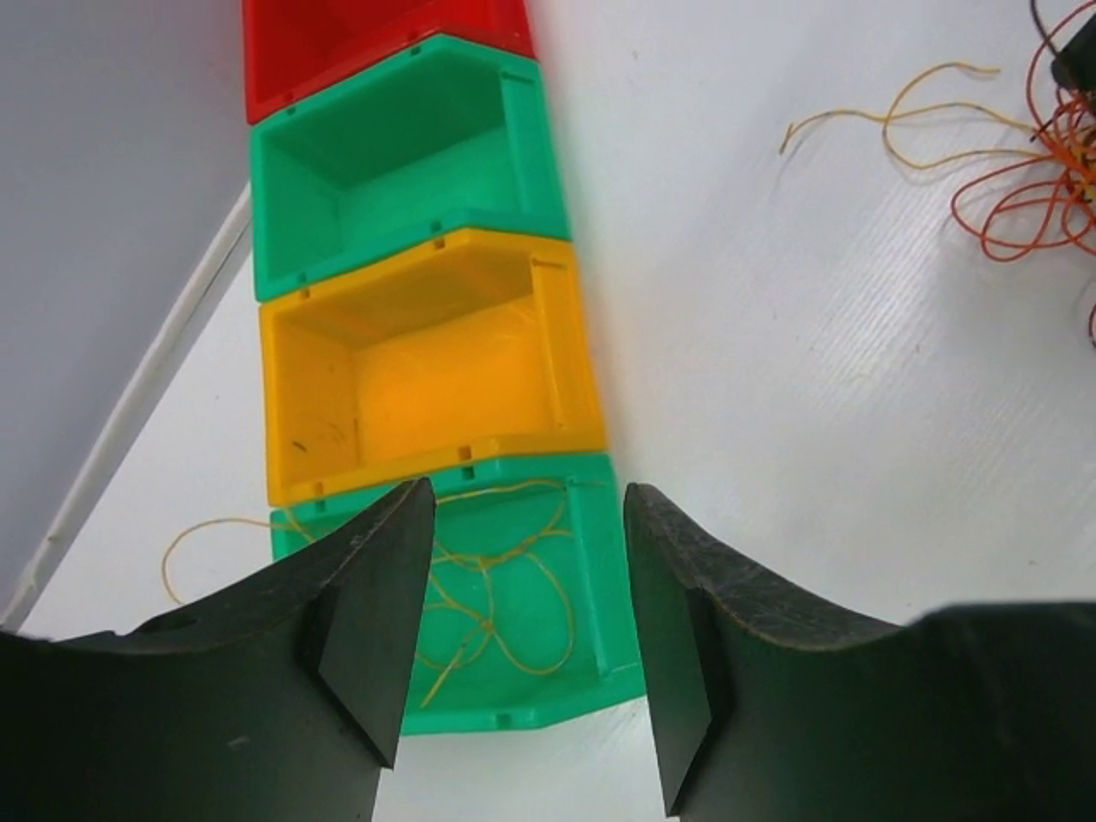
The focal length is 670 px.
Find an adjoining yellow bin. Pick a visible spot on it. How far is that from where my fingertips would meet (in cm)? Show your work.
Where the fingertips would meet: at (526, 493), depth ≈ 14.9 cm
Adjoining yellow bin: at (435, 358), depth ≈ 42.4 cm
Forward = object depth − fingertip depth = 42.4 − 14.9 = 27.5 cm
Right of the fingertips ≈ -6.8 cm
Down from the fingertips ≈ -5.5 cm
Straight-line distance = √(forward² + right² + down²) = √(27.5² + (-6.8)² + (-5.5)²) = 28.9 cm
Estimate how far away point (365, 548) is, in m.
0.101
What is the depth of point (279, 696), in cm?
6.7
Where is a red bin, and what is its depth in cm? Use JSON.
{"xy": [302, 43], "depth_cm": 46.3}
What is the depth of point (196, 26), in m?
0.435
